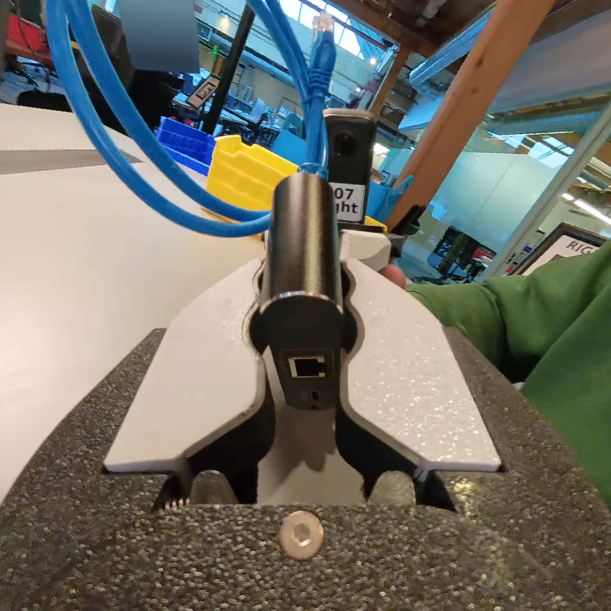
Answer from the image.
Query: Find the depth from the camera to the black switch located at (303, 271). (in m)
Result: 0.091
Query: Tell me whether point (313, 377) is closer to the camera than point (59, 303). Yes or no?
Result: yes
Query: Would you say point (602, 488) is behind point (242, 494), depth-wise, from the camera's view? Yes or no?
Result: yes
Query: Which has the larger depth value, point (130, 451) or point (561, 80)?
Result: point (561, 80)
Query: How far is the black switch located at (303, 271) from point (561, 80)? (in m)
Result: 4.452
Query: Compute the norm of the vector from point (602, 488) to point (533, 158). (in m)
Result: 4.020
